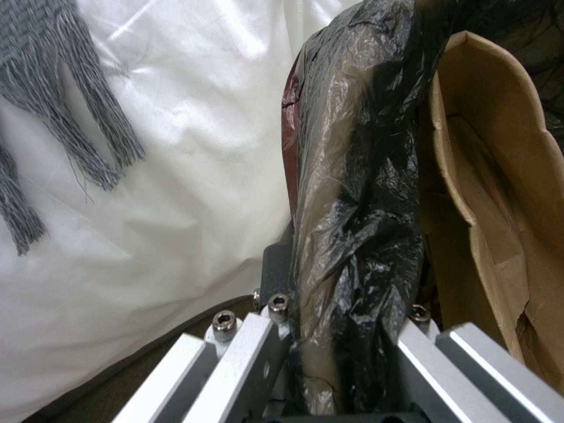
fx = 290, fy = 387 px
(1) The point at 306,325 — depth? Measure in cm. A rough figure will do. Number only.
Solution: 9
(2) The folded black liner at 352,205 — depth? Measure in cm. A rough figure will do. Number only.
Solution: 9
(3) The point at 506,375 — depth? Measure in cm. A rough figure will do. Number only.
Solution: 7
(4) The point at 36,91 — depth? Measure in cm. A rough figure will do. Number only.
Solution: 21
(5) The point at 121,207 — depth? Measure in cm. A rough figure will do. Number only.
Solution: 26
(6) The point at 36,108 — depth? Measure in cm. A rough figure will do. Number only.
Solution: 21
